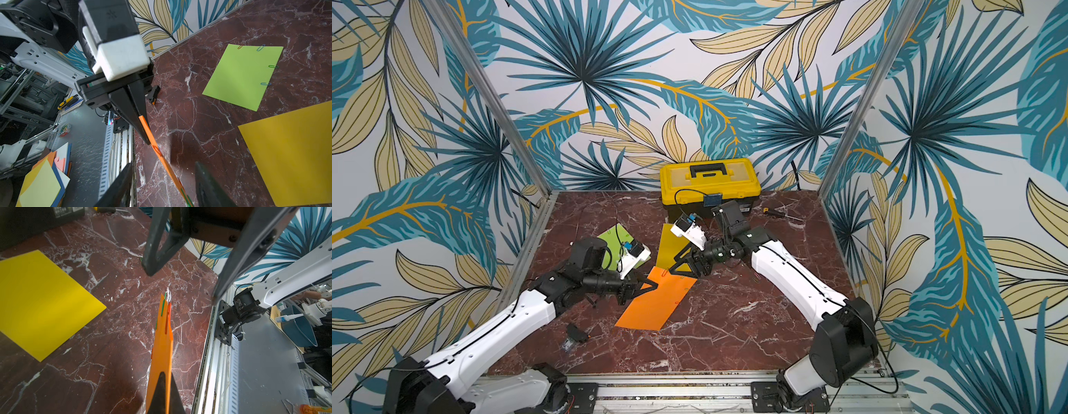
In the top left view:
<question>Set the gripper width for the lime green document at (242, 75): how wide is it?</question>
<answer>6.1 inches.</answer>
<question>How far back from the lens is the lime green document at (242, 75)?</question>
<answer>13.8 inches.</answer>
